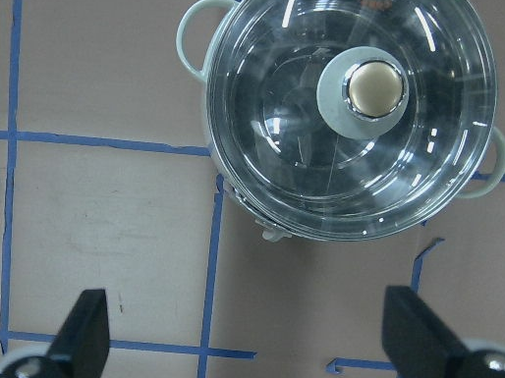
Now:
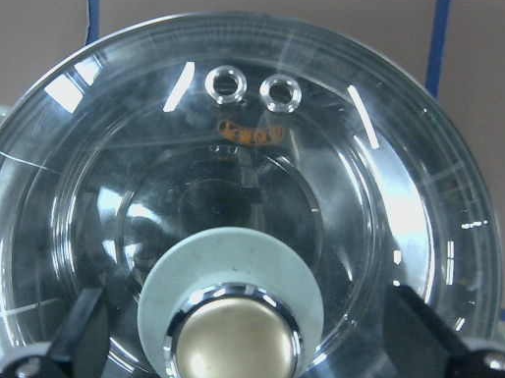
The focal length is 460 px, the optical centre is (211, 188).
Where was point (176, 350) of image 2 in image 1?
[350, 86]
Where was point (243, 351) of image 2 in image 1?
[381, 86]
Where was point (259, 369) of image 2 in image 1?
[388, 95]
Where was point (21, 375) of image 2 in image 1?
on the gripper
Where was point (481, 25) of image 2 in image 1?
out of view
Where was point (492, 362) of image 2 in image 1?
on the gripper
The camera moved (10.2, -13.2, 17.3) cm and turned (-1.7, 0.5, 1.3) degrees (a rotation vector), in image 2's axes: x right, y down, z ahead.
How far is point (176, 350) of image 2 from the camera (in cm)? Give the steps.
Match in image 1: (350, 86)
Lens distortion: small
With the camera's turn undone = (350, 86) rotated by (1.7, -0.5, -1.3) degrees = (344, 69)
Parallax in y = 69 - 350 = -281 px
Pixels from centre = 69 - 188 = -119 px
Depth = (focal length * move down - pixels from centre * move ahead) / parallax = (460 * (-13.2) - (-119) * 17.3) / (-281) = (-6072 - (-2058.7)) / (-281) = -4013.3 / (-281) = 14.3 cm
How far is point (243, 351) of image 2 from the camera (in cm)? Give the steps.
Match in image 1: (381, 86)
Lens distortion: small
With the camera's turn undone = (381, 86) rotated by (1.7, -0.5, -1.3) degrees = (375, 68)
Parallax in y = 68 - 351 = -283 px
Pixels from centre = 68 - 188 = -120 px
Depth = (focal length * move down - pixels from centre * move ahead) / parallax = (460 * (-13.2) - (-120) * 17.3) / (-283) = (-6072 - (-2076)) / (-283) = -3996 / (-283) = 14.1 cm
